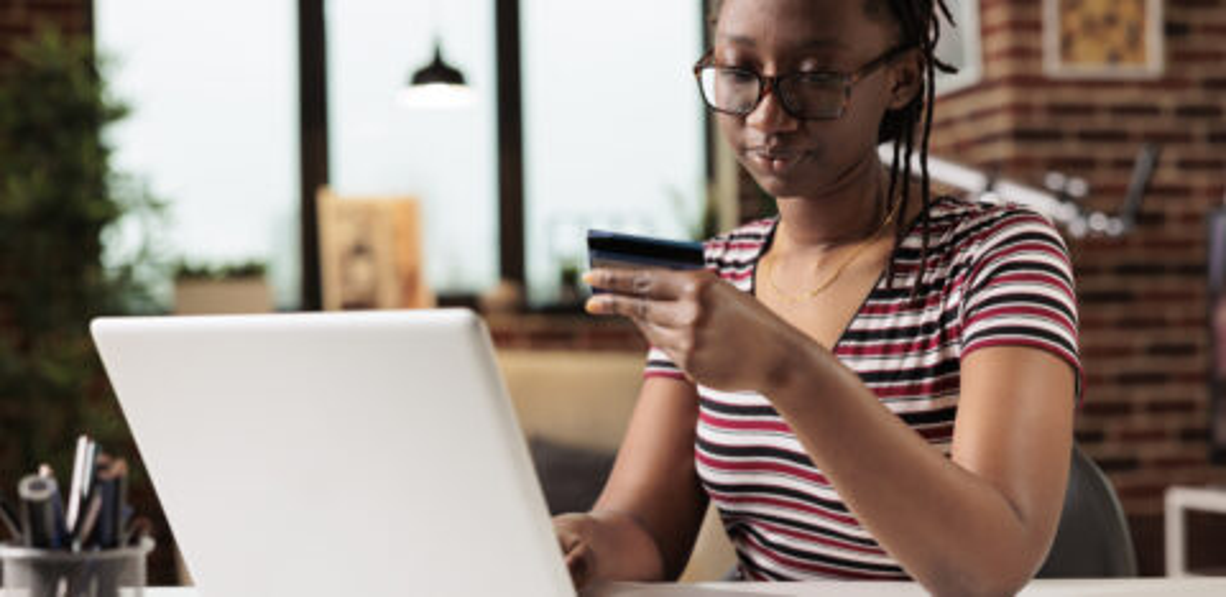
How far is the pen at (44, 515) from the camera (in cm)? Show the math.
Edge pixels: (37, 473), (44, 548)
Actual span across the line of sight ~ 5.1 cm
Apparent span = sqrt((44 - 37)**2 + (548 - 473)**2) = 75 px
Focal length ~ 1560 px
Distance = focal length * actual span / apparent span = 1560 * 5.1 / 75 = 106.1 cm
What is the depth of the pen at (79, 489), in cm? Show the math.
Edge pixels: (88, 436), (72, 531)
Actual span across the line of sight ~ 6.5 cm
Apparent span = sqrt((88 - 72)**2 + (531 - 436)**2) = 96 px
Distance = focal length * actual span / apparent span = 1560 * 6.5 / 96 = 105.6 cm
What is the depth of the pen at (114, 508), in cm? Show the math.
Edge pixels: (115, 457), (110, 548)
Actual span across the line of sight ~ 6.1 cm
Apparent span = sqrt((115 - 110)**2 + (548 - 457)**2) = 91 px
Distance = focal length * actual span / apparent span = 1560 * 6.1 / 91 = 104.6 cm
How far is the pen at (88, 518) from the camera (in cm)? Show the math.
Edge pixels: (100, 493), (72, 551)
Actual span across the line of sight ~ 4.3 cm
Apparent span = sqrt((100 - 72)**2 + (551 - 493)**2) = 64 px
Distance = focal length * actual span / apparent span = 1560 * 4.3 / 64 = 104.8 cm
